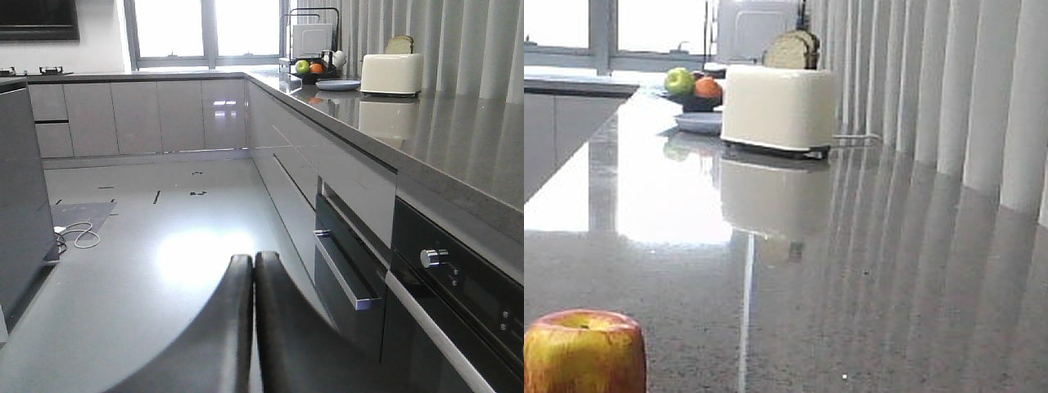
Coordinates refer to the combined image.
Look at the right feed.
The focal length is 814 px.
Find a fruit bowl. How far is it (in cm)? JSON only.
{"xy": [693, 88], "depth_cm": 240.8}
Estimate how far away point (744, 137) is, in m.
1.689
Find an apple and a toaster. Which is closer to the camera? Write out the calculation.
Apple: at (584, 379), depth ≈ 40.2 cm
Toaster: at (777, 107), depth ≈ 161.8 cm
Depths: 40.2 < 161.8
Answer: apple
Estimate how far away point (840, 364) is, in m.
0.574
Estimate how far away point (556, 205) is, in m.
1.095
